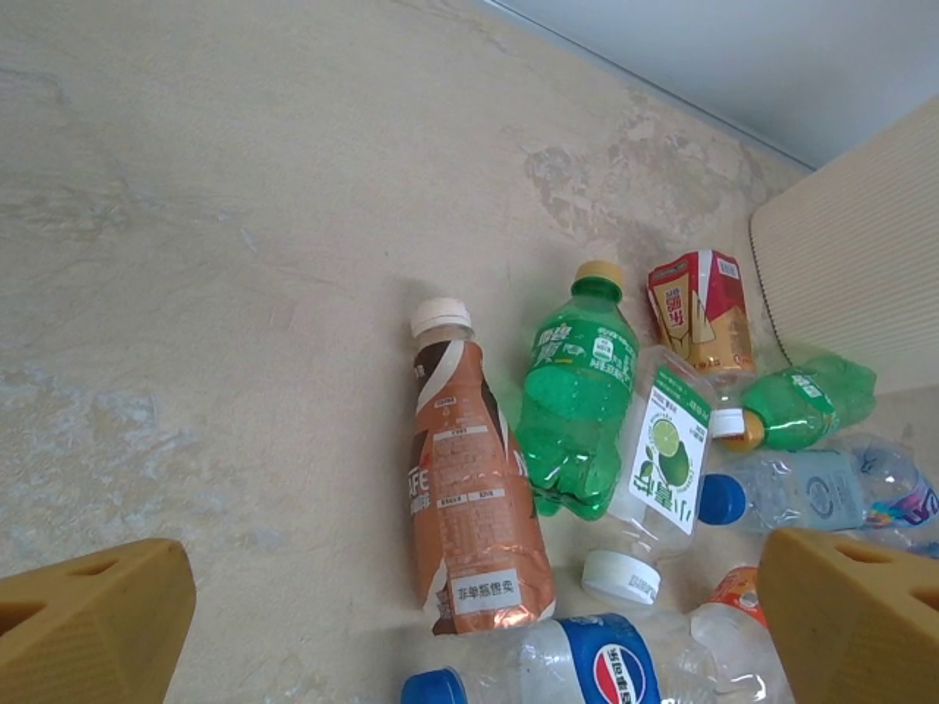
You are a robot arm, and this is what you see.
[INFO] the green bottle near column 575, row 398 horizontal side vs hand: right
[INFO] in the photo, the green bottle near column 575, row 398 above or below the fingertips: above
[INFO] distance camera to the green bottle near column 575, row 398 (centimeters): 30.4
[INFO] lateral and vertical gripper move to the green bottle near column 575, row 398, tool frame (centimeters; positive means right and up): [5.7, -8.5]
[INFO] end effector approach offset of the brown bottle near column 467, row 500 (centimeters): 12.6
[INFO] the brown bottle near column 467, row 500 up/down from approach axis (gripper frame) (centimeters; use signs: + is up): -9.7
